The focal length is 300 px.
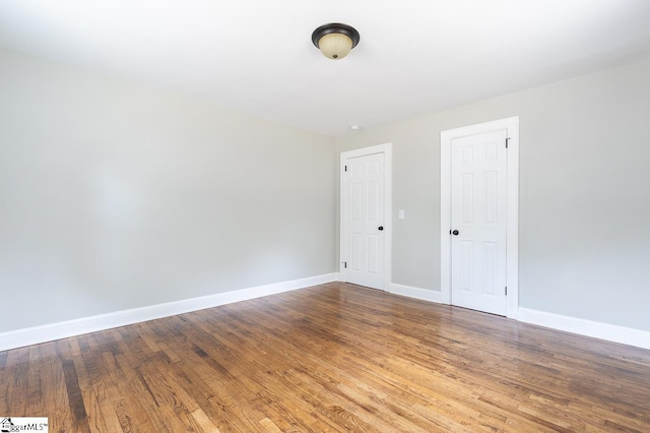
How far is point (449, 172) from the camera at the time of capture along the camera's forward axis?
13.0ft

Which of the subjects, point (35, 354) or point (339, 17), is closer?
point (339, 17)

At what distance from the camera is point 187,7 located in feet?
6.71

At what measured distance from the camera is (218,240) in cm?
391

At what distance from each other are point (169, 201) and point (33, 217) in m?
1.15

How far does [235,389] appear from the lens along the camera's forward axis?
2023 millimetres

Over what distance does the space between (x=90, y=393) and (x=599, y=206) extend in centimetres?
446

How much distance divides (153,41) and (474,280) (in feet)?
13.6

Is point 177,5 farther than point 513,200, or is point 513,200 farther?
point 513,200

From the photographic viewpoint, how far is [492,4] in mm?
1990

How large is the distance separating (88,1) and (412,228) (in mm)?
4013

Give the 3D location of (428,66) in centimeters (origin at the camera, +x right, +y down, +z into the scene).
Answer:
(96, -140, 281)

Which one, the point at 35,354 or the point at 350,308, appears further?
the point at 350,308

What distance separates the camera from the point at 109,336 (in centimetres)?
289

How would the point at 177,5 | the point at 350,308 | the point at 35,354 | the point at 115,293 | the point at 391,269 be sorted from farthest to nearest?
the point at 391,269, the point at 350,308, the point at 115,293, the point at 35,354, the point at 177,5

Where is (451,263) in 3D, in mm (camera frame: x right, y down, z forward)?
(1662, 621, 3953)

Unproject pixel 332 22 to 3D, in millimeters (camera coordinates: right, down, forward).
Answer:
(55, -1398, 2174)

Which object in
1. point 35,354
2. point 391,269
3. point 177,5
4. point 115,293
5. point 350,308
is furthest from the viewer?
point 391,269

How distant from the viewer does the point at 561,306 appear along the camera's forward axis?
122 inches

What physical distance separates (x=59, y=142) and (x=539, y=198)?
191 inches

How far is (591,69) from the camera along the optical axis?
2.84 m

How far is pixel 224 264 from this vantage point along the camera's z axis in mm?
3967

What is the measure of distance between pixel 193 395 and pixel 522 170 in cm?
376
